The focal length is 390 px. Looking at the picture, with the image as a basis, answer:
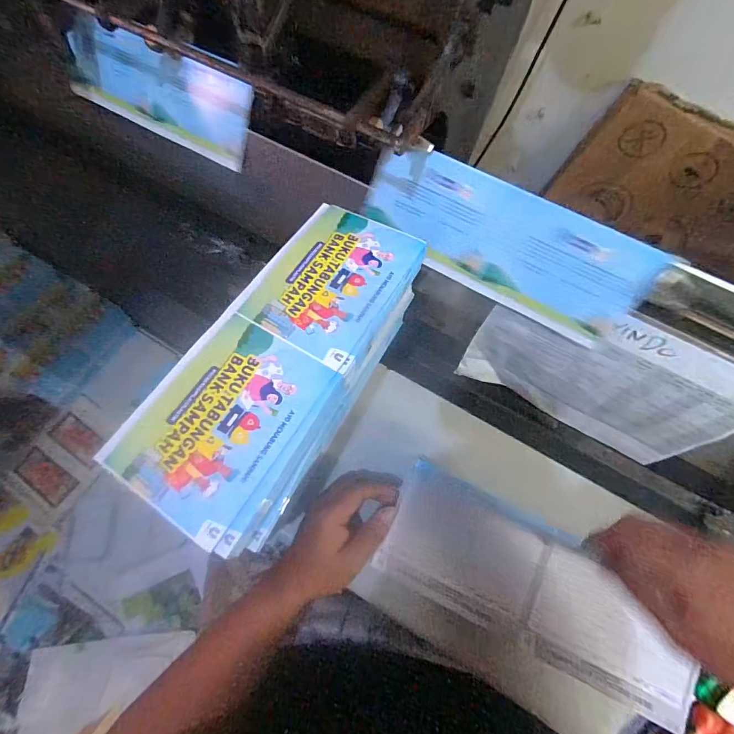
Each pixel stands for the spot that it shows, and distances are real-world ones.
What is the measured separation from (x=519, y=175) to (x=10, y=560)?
1594 millimetres

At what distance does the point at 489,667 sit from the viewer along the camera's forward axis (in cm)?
45.8

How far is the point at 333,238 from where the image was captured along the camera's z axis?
0.367m

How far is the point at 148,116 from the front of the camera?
494mm

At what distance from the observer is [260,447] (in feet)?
0.944

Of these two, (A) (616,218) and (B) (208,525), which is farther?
(A) (616,218)

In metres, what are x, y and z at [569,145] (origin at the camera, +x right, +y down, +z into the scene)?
(0.420, -0.464, 0.829)

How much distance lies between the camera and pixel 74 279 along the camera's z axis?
1038mm

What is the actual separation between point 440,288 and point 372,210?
178mm

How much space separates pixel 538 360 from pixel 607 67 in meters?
0.605

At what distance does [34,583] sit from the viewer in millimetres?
967

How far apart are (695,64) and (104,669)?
1742mm

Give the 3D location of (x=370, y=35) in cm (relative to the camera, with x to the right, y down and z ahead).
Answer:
(0.3, -36.0, 40.8)

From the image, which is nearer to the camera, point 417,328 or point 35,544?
point 417,328

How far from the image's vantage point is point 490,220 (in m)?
0.428

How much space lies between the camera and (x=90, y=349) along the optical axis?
1.159 meters

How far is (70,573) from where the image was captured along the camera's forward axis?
99.1 centimetres

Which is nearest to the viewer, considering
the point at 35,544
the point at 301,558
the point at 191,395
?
the point at 191,395

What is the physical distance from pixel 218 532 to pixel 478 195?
40.2cm

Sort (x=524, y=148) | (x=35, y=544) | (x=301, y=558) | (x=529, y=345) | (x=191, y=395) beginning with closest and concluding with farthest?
(x=191, y=395)
(x=301, y=558)
(x=529, y=345)
(x=524, y=148)
(x=35, y=544)

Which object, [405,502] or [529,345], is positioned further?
[529,345]

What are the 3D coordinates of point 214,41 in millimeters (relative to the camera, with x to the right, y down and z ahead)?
(-194, -413, 462)

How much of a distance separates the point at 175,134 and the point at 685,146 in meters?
0.872
